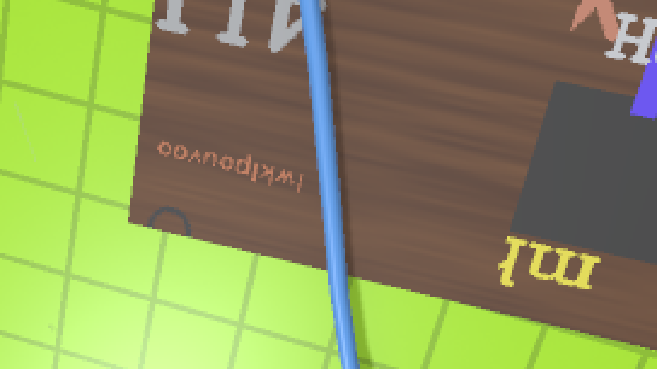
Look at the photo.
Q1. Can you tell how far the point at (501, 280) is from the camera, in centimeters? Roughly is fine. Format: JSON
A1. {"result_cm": 18}

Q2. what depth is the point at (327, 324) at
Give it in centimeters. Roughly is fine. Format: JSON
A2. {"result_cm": 19}

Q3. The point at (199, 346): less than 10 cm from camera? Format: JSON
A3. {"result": false}

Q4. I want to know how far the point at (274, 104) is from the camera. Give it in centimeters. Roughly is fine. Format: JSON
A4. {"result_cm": 18}

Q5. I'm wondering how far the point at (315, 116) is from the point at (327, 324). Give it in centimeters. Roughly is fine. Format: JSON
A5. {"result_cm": 4}

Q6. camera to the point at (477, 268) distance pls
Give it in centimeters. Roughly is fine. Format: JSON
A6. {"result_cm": 18}

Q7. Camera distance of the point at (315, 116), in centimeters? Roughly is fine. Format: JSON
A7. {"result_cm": 17}

